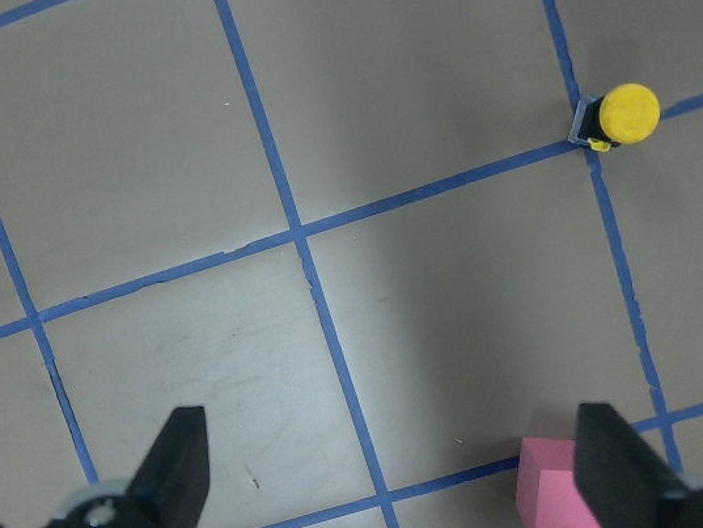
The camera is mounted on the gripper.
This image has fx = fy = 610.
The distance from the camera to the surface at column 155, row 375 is 0.515 meters.
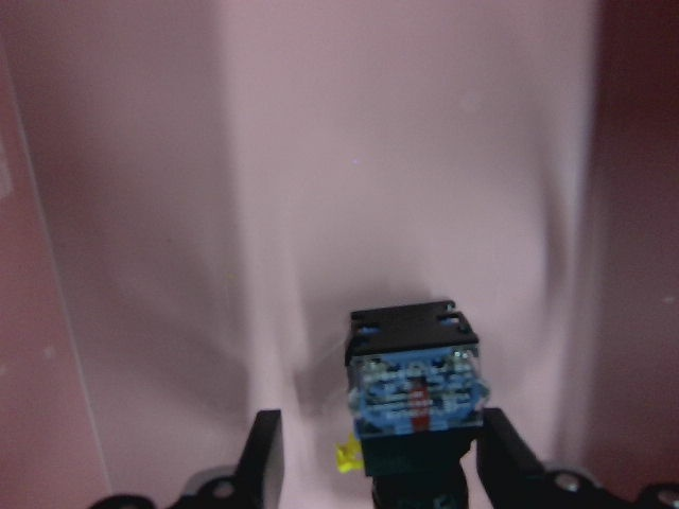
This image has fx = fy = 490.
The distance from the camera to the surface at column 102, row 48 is 0.124 meters.
